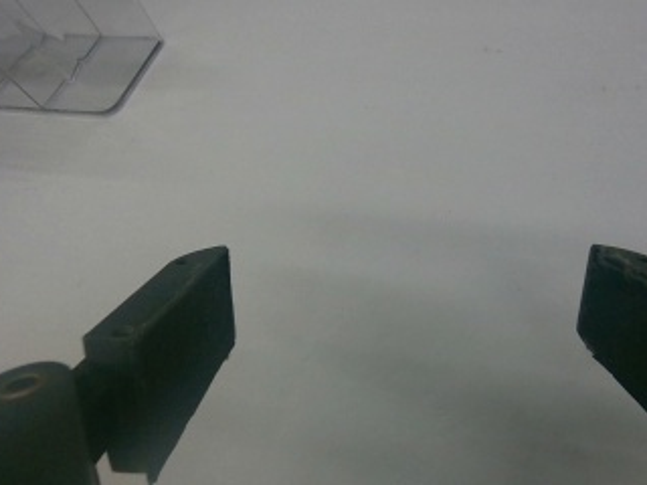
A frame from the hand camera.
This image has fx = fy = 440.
Prompt: How far is the spot at 282,318 from where the picture was taken? Report lengths in centimeters. No need to be exact. Format: JSON
Response: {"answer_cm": 15}

Prompt: quick q: the spot at 152,306 farther from cam than the spot at 492,292? Format: JSON
Response: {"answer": false}

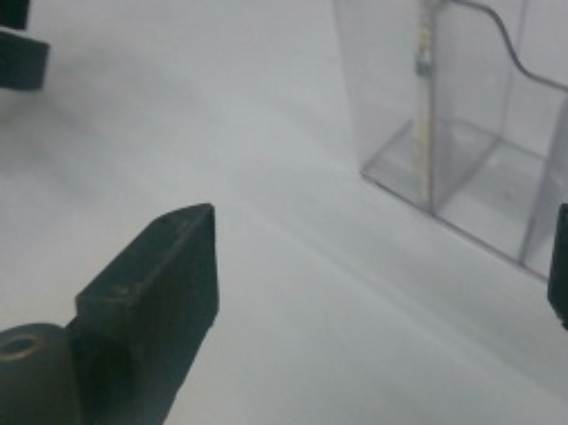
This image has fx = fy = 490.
Prompt: How far is the spot at 116,290 from where the picture was taken? Report lengths in centimeters. No need to be exact. Format: JSON
Response: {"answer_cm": 7}

Prompt: quick q: the spot at 410,383 farther from cam than the spot at 274,84? Format: JSON
Response: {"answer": false}

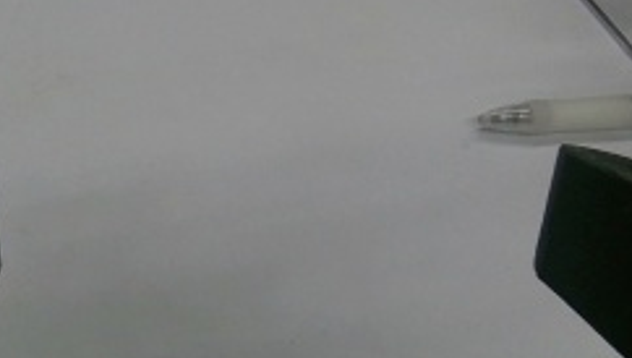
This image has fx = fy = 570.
Prompt: How far is the spot at 105,40 from where the picture was taken? Report lengths in centimeters. No need to be exact. Format: JSON
Response: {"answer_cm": 19}

Prompt: quick q: the spot at 343,22 farther from cam than the spot at 505,241? Format: JSON
Response: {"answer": true}

